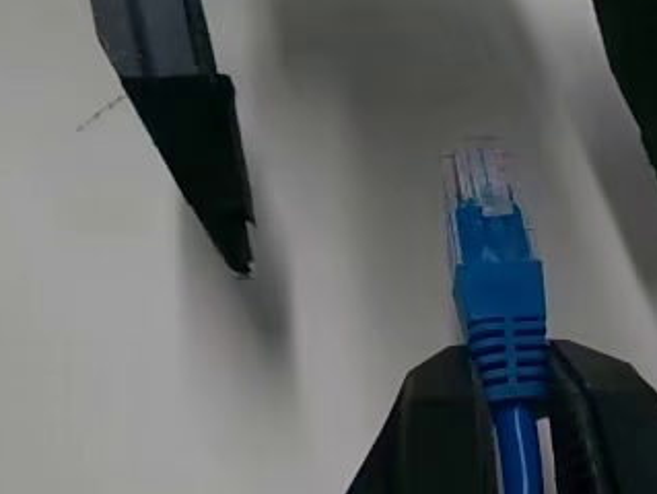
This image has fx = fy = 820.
<question>For this image, determine the depth of the spot at (635, 237). Measure in meters.</question>
<answer>I'd estimate 0.160 m.</answer>
<question>How distant is the spot at (112, 260) from the spot at (291, 103) in meters?</question>
<answer>Approximately 0.054 m.</answer>
<question>distance the spot at (332, 175) and the spot at (227, 293)
Measure in meters.</question>
<answer>~0.035 m</answer>
<question>Work out whether the spot at (194, 340) or the spot at (332, 175) is the more distant one.</question>
<answer>It's the spot at (332, 175).</answer>
<question>Which sits in front relative to the camera, the spot at (291, 103) or the spot at (227, 293)?</question>
<answer>The spot at (227, 293), by the look of it.</answer>
